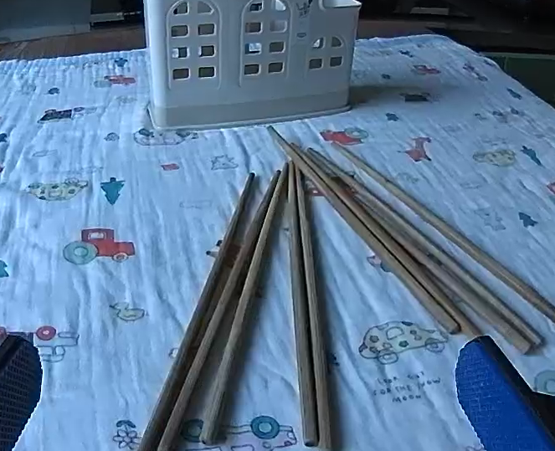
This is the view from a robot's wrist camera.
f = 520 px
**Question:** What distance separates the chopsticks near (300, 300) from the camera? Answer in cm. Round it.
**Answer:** About 28 cm from the camera.

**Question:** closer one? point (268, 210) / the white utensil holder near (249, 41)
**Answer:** Looks like point (268, 210).

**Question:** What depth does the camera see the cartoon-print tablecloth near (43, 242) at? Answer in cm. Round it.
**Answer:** 31 cm or so.

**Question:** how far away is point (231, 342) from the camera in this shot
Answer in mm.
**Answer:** That's 258 mm.

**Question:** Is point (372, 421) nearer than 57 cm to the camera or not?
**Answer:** yes

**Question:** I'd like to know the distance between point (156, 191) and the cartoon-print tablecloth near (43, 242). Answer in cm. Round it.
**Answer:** Roughly 9 cm in a straight line.

